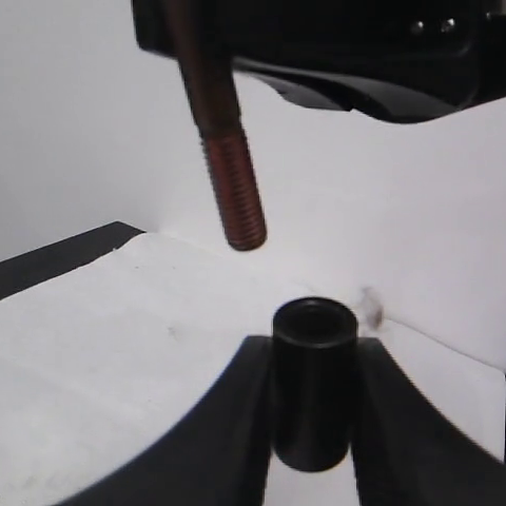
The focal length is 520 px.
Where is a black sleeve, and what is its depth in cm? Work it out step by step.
Location: (315, 385)
Edge pixels: (316, 297), (316, 471)
Apparent size = 471 - 297 = 174 px
True size ≈ 3.6 cm
Distance from the camera = focal length · true size / apparent size = 520 · 3.6 / 174 = 10.8 cm
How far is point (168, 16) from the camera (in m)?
0.093
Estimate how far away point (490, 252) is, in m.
0.676
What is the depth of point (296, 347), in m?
0.100
